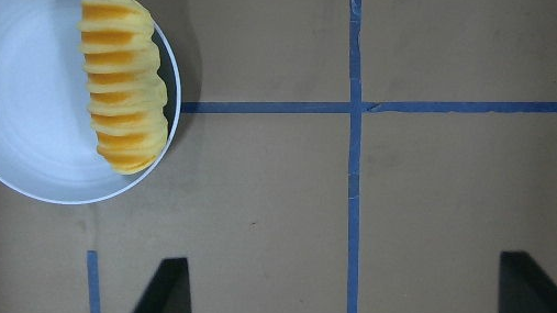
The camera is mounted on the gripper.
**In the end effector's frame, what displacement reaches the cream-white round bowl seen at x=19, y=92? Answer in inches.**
It's 10.6 inches left, 0.6 inches up and 12.0 inches forward.

